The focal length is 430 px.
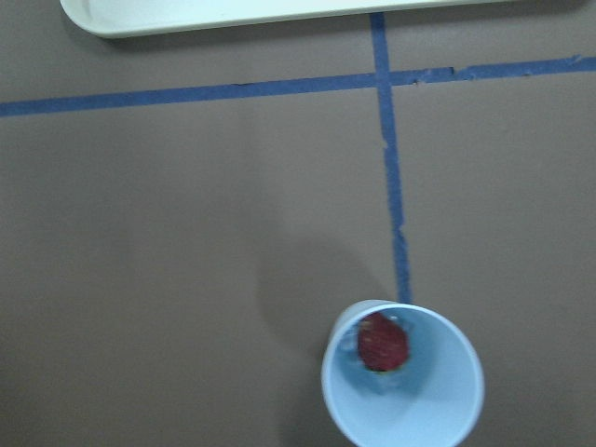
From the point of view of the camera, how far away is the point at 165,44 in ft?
0.981

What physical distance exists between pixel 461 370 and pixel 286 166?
16.5 cm

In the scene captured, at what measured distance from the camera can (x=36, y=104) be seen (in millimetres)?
300

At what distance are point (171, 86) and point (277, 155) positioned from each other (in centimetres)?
8.7

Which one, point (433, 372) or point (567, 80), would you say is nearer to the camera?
point (433, 372)

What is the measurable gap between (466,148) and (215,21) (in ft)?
0.620

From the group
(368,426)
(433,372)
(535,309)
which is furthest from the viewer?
(535,309)

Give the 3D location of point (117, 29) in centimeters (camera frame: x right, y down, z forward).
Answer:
(-12.1, -13.2, 29.1)

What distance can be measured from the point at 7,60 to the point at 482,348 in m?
0.384

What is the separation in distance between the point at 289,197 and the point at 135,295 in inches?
4.91

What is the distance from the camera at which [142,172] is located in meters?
0.298

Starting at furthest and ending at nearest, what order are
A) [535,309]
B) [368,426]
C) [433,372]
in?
[535,309] → [433,372] → [368,426]

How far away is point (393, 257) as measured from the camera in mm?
294

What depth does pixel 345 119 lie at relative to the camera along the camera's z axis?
29.6cm

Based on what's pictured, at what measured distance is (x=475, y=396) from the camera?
0.713 ft

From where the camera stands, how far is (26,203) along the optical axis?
0.299 meters

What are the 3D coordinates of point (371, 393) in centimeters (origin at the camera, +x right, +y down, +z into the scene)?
(4.6, 10.6, 27.5)

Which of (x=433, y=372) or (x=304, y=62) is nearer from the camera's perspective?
(x=433, y=372)

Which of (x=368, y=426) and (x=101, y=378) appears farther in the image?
(x=101, y=378)

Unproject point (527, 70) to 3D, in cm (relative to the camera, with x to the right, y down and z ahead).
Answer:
(15.6, -10.6, 29.4)

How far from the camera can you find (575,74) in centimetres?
29.4

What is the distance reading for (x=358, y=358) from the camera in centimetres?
28.4

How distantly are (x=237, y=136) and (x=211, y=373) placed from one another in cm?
16.3
